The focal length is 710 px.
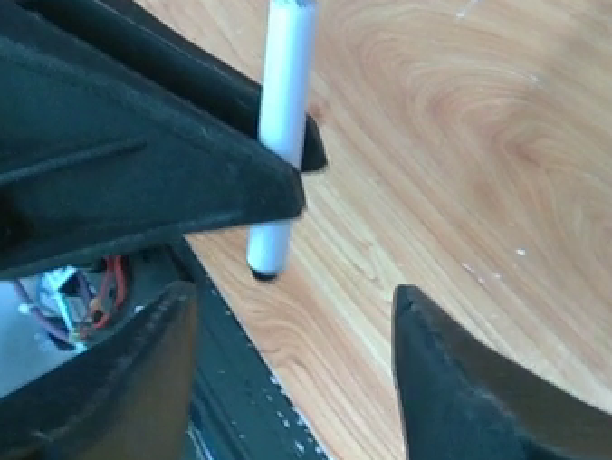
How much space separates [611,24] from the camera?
28.7cm

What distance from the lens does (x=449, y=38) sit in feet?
1.107

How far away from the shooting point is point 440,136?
0.333m

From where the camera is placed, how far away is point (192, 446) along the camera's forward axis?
406mm

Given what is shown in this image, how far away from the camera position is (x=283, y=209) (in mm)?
149

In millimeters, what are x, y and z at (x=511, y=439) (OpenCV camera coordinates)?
(22, 22, 75)

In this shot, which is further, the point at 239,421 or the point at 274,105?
the point at 239,421

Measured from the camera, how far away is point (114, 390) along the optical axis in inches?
3.56

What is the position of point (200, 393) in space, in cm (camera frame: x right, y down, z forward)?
(-6.2, 9.5, 41.2)

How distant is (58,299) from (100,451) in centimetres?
47.2

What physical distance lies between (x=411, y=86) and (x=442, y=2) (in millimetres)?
43

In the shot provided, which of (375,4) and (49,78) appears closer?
(49,78)

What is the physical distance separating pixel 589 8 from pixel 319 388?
21.7 cm

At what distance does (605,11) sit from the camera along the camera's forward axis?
0.949 ft

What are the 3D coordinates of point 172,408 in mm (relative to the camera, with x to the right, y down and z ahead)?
(-24, 33, 130)

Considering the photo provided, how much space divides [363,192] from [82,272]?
0.253m

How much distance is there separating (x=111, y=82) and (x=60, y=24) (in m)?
0.027

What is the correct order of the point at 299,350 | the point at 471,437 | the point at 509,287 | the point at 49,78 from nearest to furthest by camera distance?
the point at 471,437
the point at 49,78
the point at 509,287
the point at 299,350

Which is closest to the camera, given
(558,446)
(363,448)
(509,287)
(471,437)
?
(558,446)

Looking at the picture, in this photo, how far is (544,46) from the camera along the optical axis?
0.305 m

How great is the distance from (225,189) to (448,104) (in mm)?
209

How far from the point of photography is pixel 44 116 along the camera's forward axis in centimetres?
14.6

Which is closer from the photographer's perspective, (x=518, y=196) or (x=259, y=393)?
(x=518, y=196)
